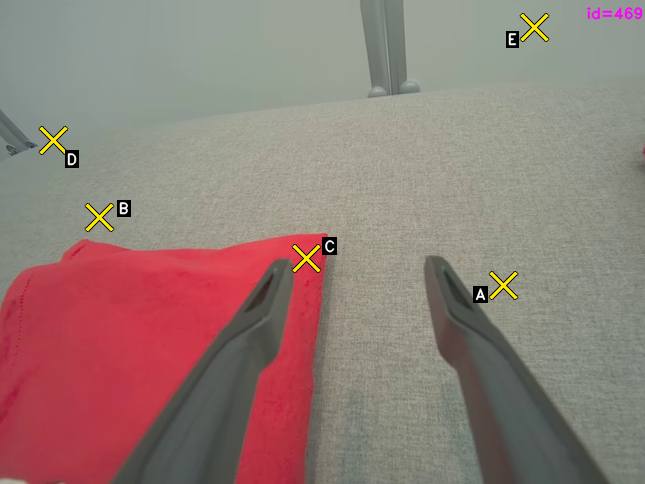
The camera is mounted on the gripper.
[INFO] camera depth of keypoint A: 18.5 cm
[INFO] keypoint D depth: 87.2 cm
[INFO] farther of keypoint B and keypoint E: Keypoint E
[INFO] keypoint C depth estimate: 20.7 cm
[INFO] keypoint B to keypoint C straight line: 23.4 cm
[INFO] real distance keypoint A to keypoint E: 52.2 cm
